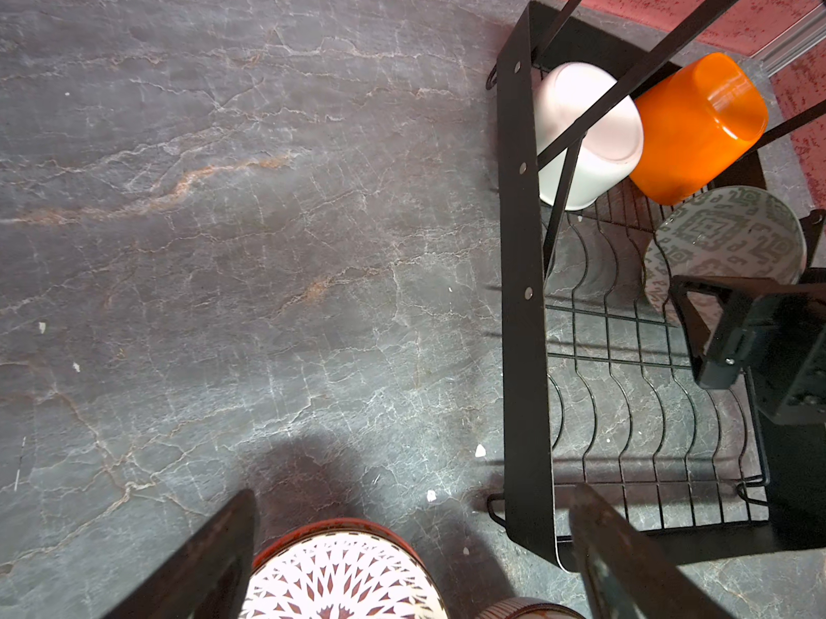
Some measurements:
to point at the red-and-white bowl seen at column 346, row 579 how must the gripper move in left right and up down
Go 36 millimetres to the left and 126 millimetres down.
With 20 millimetres more along my pointing direction, would I still be short of the red-and-white bowl seen at column 346, row 579? Yes or no?
yes
Q: lateral offset of the grey-green patterned bowl seen at column 727, row 236 from the end effector's fingertips.
About 295 millimetres to the right.
How far in front of the tool tip does the grey-green patterned bowl seen at column 727, row 236 sit along the approach axis, ignoring sideways offset?
Estimated 252 millimetres.
